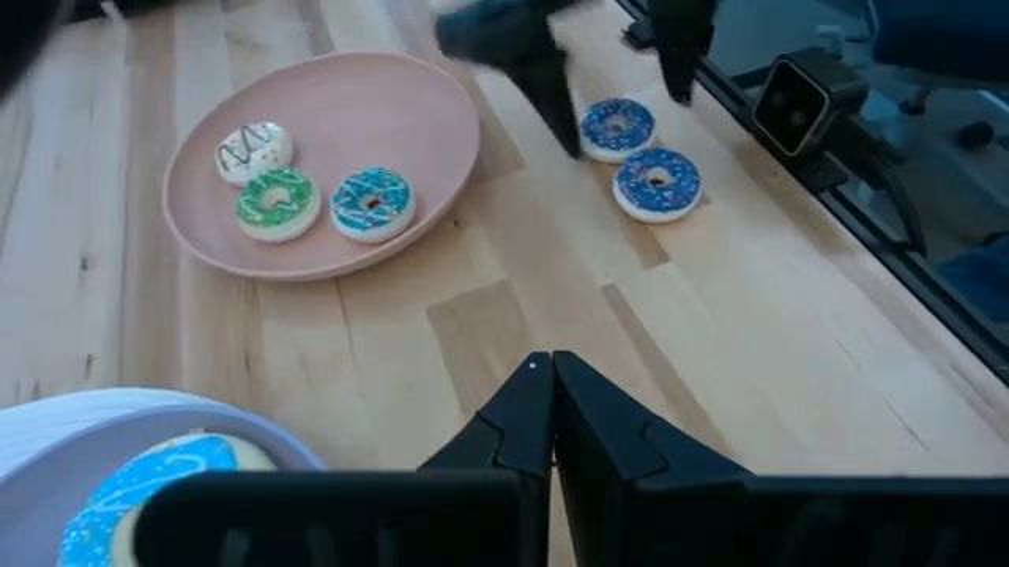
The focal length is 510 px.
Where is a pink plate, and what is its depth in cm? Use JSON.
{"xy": [372, 109], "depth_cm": 35.9}
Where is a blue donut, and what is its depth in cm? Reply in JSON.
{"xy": [656, 181], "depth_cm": 29.7}
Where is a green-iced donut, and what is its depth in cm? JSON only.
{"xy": [278, 197], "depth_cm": 30.6}
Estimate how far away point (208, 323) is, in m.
0.282
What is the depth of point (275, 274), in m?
0.263
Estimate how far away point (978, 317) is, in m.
0.245
